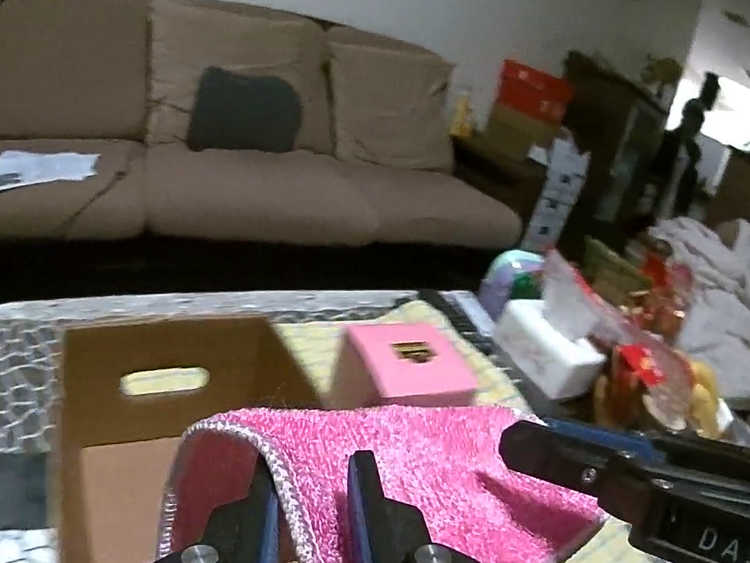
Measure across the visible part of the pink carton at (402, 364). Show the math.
True size ≈ 12.3 cm
Edges: (335, 367), (466, 363)
Size in pixels = √((466 - 335)² + (367 - 363)²) = 131 px
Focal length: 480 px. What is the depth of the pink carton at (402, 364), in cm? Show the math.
Distance = focal length · true size / size in pixels = 480 · 12.3 / 131 = 45.1 cm
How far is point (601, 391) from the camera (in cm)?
62.3
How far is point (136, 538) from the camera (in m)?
0.37
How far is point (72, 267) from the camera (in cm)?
105.5
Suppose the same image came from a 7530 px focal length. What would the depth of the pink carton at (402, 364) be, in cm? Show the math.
Distance = focal length · true size / size in pixels = 7530 · 12.3 / 131 = 707.0 cm
